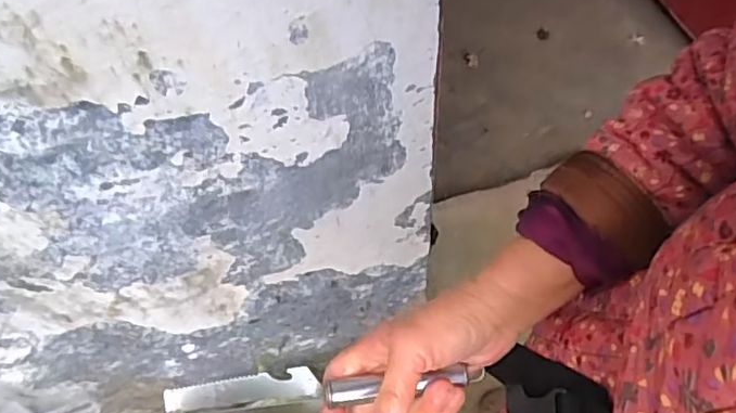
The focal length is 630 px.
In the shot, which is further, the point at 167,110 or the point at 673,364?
the point at 167,110

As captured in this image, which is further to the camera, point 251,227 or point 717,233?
point 251,227

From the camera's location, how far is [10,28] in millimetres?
351

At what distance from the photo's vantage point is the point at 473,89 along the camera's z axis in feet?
4.726

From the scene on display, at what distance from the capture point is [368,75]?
485 mm

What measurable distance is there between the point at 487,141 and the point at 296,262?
0.784m

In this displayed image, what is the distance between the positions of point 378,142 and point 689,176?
0.273m

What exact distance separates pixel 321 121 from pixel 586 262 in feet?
0.780

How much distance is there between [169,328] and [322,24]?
0.492 meters

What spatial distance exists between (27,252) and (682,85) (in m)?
0.519

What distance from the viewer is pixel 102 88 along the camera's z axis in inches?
16.13

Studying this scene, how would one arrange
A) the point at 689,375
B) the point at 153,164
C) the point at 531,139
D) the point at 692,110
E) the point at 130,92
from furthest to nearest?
the point at 531,139 > the point at 153,164 > the point at 130,92 > the point at 692,110 > the point at 689,375

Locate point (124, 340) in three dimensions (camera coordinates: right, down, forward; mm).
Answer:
(-288, 160, 764)

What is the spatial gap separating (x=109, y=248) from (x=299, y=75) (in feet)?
0.840

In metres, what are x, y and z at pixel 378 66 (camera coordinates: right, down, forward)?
(0.009, -0.108, 0.480)

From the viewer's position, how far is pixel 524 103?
1.427 metres

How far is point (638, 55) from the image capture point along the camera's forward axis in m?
1.467

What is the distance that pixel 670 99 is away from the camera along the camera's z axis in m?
0.383

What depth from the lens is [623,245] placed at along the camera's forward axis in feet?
1.271

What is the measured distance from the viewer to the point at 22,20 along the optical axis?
0.348m

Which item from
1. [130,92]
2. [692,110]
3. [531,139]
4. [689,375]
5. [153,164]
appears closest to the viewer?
[689,375]

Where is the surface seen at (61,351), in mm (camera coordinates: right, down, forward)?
(-349, 166, 738)
